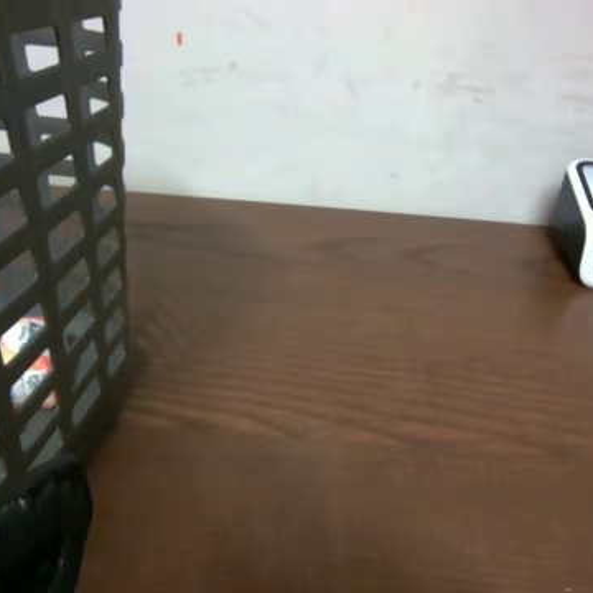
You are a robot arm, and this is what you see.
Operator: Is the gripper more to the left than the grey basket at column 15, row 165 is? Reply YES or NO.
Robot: NO
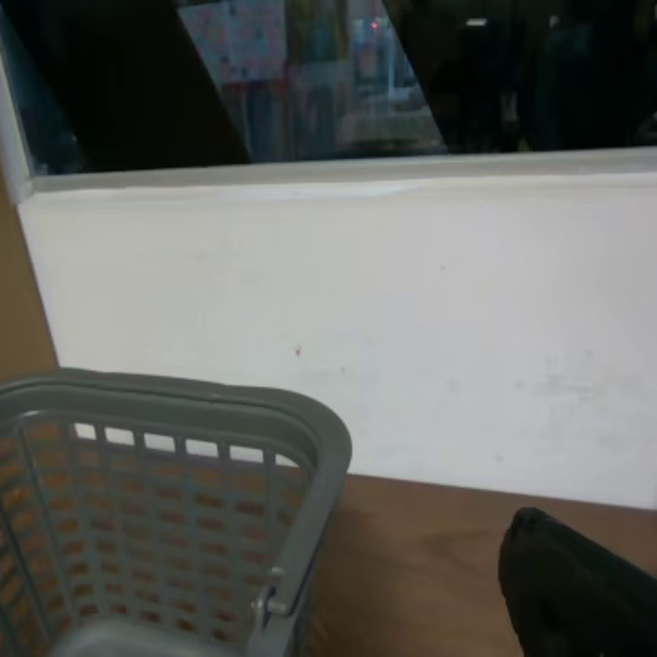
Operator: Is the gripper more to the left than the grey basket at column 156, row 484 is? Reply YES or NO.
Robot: NO
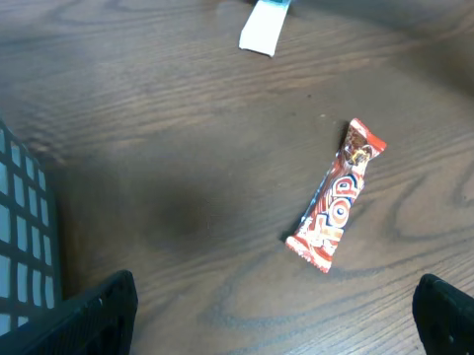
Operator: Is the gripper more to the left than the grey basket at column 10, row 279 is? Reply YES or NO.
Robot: NO
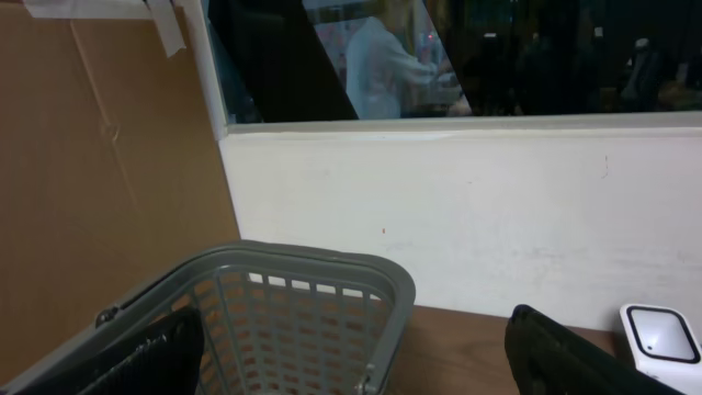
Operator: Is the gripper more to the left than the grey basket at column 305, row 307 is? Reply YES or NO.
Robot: NO
